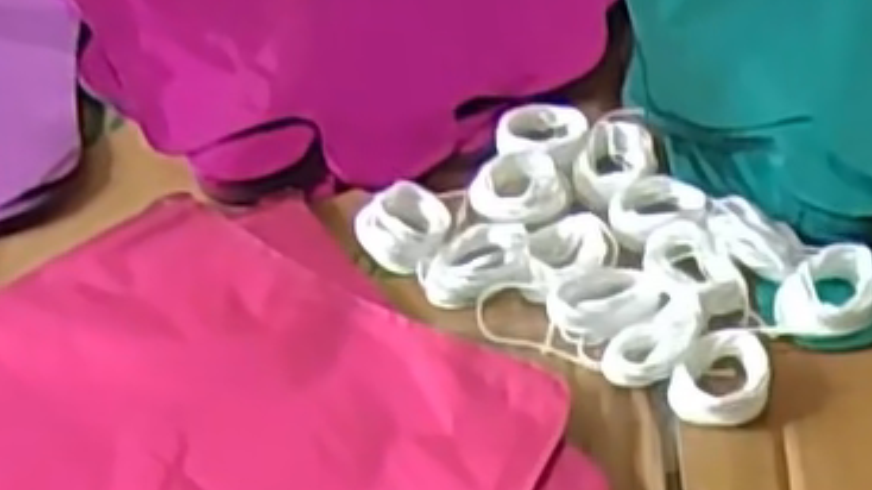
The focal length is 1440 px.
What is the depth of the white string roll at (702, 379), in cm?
40.5
